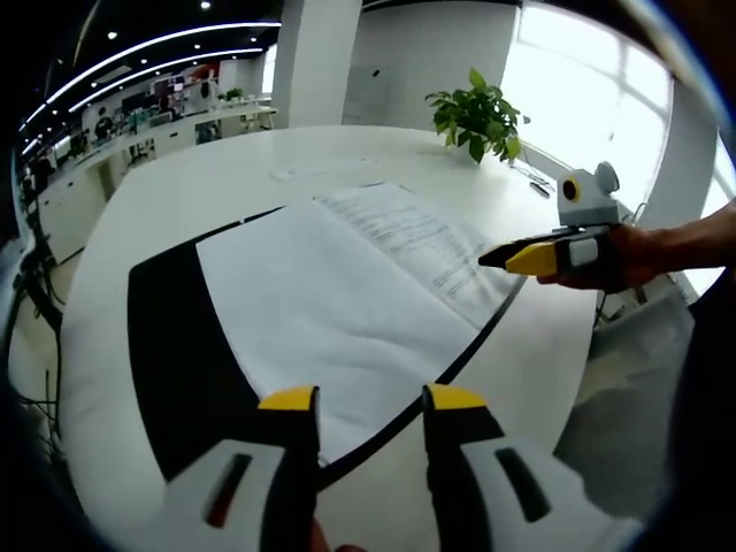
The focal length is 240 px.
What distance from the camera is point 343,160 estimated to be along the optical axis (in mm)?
548

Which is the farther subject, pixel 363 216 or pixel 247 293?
pixel 363 216

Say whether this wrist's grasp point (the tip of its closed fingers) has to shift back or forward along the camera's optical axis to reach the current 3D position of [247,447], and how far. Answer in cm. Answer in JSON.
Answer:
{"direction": "back", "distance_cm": 6.2}

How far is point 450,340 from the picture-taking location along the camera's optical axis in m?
0.203

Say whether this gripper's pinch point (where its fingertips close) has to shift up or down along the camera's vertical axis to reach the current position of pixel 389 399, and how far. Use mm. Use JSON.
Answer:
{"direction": "down", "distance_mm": 32}

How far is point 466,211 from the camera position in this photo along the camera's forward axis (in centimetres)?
43.6

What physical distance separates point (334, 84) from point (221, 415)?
10.315 ft

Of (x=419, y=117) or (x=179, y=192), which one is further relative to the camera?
(x=419, y=117)

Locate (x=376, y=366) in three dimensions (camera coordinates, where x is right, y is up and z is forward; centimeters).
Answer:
(0.4, -7.0, 17.9)

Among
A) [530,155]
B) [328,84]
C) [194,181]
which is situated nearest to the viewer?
[194,181]

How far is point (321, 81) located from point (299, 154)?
8.010ft

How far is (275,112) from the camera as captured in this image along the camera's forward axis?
179.7 cm

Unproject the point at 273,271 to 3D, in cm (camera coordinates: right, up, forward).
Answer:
(-10.2, 0.4, 23.8)

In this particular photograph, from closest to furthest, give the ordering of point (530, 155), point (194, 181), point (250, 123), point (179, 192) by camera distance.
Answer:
point (179, 192), point (194, 181), point (530, 155), point (250, 123)

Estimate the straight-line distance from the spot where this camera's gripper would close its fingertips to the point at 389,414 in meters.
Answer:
0.057

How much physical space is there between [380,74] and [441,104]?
259.6 cm

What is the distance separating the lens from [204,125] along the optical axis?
2838mm

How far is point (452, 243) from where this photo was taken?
1.048 ft

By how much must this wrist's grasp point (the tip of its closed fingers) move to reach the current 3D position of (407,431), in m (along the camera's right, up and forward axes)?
(0.023, -0.054, 0.032)

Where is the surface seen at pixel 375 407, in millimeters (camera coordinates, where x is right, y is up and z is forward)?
(3, -95, 156)

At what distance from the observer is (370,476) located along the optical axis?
0.395 ft

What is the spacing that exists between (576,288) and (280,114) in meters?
3.094

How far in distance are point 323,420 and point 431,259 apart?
0.696 feet

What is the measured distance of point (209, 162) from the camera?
0.491 m

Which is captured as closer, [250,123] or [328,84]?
[328,84]

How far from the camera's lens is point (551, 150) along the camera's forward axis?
1586mm

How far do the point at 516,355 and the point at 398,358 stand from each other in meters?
0.130
